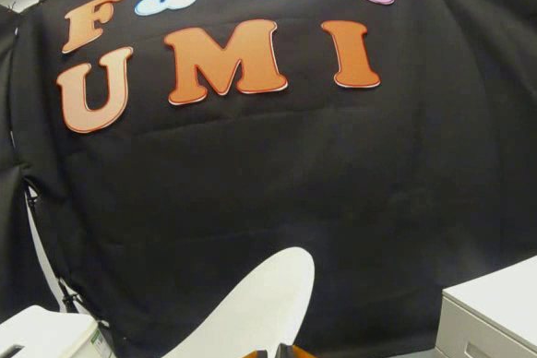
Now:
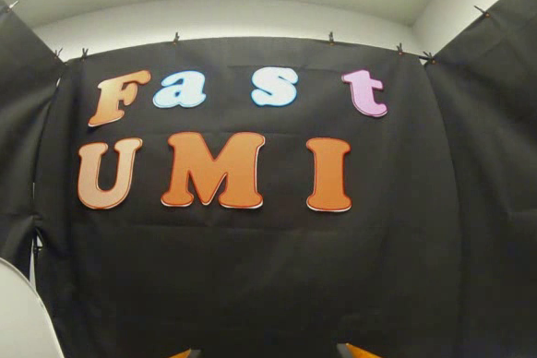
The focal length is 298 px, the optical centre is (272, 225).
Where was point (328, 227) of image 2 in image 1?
[361, 103]
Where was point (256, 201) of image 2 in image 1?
[280, 83]
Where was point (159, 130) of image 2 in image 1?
[149, 35]
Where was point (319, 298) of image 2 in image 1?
[366, 182]
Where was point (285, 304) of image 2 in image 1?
[332, 193]
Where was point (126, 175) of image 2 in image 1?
[121, 86]
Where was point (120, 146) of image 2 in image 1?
[106, 60]
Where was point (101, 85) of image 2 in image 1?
[69, 15]
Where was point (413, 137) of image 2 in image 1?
[425, 24]
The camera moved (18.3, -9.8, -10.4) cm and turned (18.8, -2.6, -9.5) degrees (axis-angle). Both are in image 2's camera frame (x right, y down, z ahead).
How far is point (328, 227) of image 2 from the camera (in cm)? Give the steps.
Match in image 1: (361, 103)
Lens distortion: too large to triangulate
Depth ≈ 106.6 cm
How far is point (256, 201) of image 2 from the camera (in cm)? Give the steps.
Match in image 1: (280, 83)
Lens distortion: too large to triangulate
Depth ≈ 107.7 cm
